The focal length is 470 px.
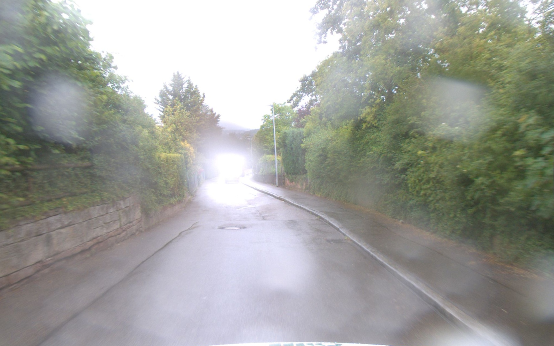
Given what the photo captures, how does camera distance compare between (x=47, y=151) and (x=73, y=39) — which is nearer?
(x=73, y=39)

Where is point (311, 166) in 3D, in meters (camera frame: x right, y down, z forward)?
(1.49, -0.19, 23.13)

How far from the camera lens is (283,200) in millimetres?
23342

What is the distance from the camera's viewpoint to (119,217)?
988cm

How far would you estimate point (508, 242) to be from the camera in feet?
22.3

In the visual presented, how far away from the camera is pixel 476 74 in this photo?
8.29 metres

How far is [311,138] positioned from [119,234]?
14.3 metres

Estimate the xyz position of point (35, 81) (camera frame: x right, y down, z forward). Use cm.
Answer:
(-336, -116, 634)

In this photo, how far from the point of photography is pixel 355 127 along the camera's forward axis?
51.2ft

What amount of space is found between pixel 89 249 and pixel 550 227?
7.19m

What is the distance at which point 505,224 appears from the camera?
22.3 feet

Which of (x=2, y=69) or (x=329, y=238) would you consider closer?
(x=2, y=69)

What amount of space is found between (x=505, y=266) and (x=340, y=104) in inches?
324

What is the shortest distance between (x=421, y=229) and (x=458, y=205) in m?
2.62

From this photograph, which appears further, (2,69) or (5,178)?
(5,178)

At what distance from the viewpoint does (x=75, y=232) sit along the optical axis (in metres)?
7.63

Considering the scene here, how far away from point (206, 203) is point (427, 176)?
16.4 m

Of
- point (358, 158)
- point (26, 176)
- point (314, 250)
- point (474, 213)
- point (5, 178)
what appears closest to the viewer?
point (5, 178)

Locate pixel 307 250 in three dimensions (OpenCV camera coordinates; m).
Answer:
(0.48, 1.46, 8.83)

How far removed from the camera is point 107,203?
9282 millimetres

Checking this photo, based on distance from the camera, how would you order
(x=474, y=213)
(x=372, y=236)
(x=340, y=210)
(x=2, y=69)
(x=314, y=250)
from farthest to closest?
1. (x=340, y=210)
2. (x=372, y=236)
3. (x=314, y=250)
4. (x=474, y=213)
5. (x=2, y=69)

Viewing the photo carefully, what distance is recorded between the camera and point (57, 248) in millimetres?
6923

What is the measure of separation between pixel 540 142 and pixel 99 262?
693 centimetres
